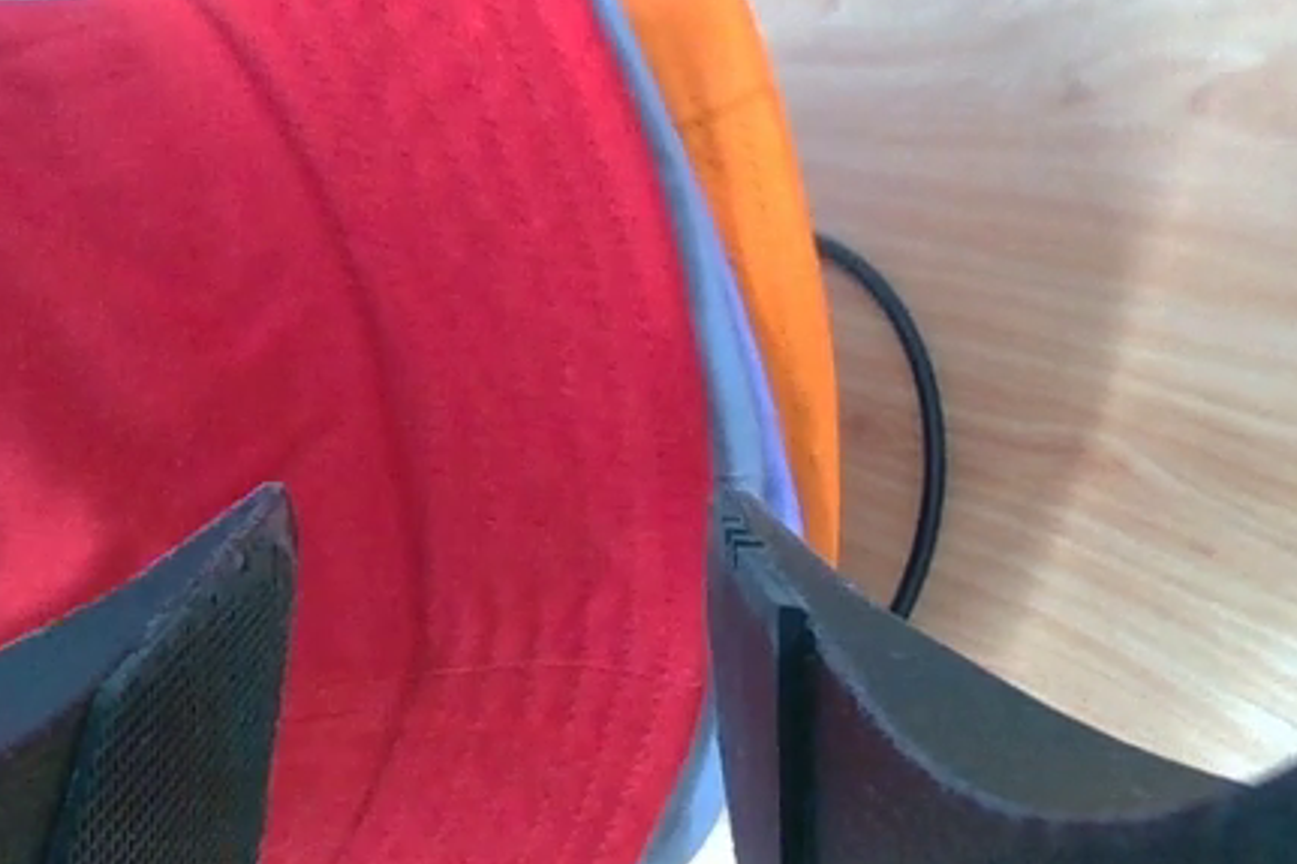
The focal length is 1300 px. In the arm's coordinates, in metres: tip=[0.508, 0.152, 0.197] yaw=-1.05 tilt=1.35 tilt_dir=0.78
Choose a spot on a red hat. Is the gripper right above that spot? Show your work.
Red hat: at (13, 272)
Going straight down, the gripper lands at: (1197, 659)
Gap right in the image ~ -0.047 m
Gap up in the image ~ 0.035 m
Image right, in the arm's axes = (cos(yaw), sin(yaw)) = (cos(-1.05), sin(-1.05)) = (0.498, -0.867)
Image up, in the arm's axes = (-sin(yaw), cos(yaw)) = (0.867, 0.498)
Move = gap right * image right + gap up * image up = -0.047 * (0.498, -0.867) + 0.035 * (0.867, 0.498) = (0.007, 0.058) m
New position = tip + move = (0.508, 0.152) + (0.007, 0.058) = (0.515, 0.210) m
Distance to move = sqrt(0.007**2 + 0.058**2) = 0.058 m
Lined up (within 0.02 m)? 0.058 >= 0.02, so no
